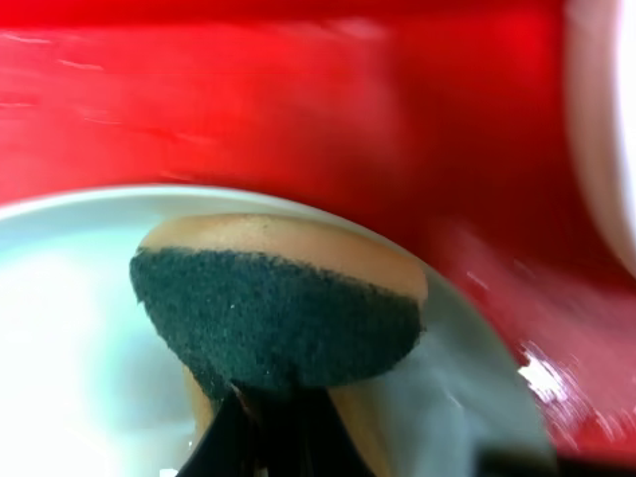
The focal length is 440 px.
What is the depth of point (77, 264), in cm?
9.4
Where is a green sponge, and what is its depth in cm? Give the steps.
Location: (273, 325)
Edges: (270, 393), (277, 257)
Size in the image = √((277 − 270)² + (393 − 257)²) = 136 px
True size ≈ 2.7 cm
Distance = focal length × true size ÷ size in the image = 440 × 2.7 ÷ 136 = 8.7 cm
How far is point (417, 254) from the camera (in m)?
0.11
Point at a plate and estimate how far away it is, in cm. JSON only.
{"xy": [16, 374], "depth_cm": 9.6}
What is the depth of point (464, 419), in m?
0.12
